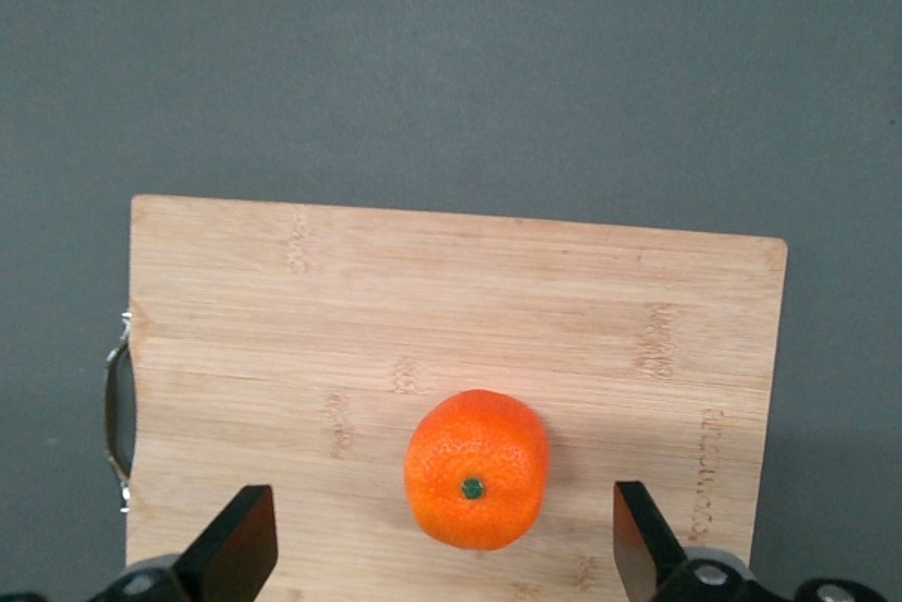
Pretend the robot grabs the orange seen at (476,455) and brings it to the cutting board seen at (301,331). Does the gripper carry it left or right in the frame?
Left
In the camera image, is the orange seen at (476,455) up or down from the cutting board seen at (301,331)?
Down
